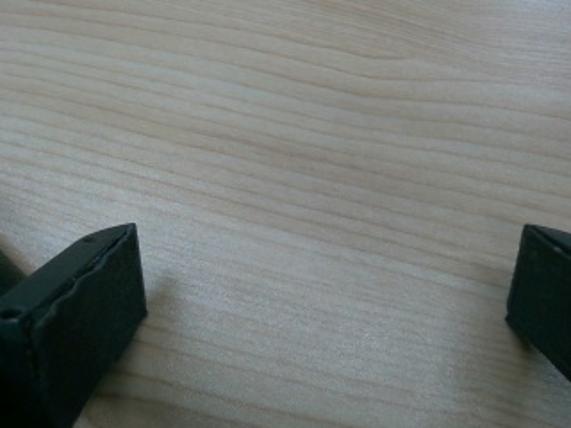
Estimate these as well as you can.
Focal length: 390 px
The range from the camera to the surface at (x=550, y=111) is 12.2 centimeters.
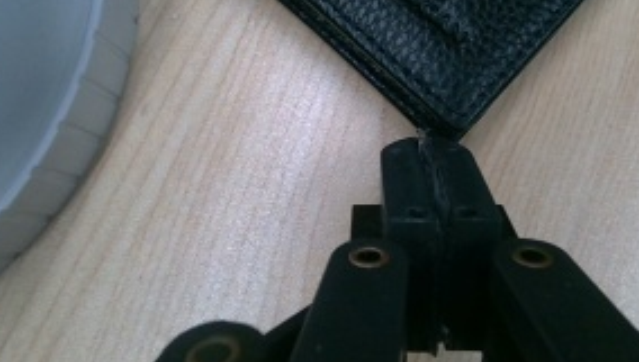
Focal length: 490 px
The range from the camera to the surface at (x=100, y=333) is 11.2 centimeters.
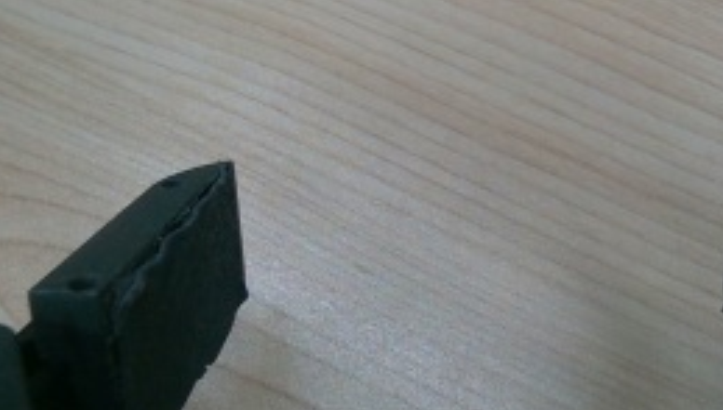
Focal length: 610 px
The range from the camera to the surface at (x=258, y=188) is 13.2 centimeters.
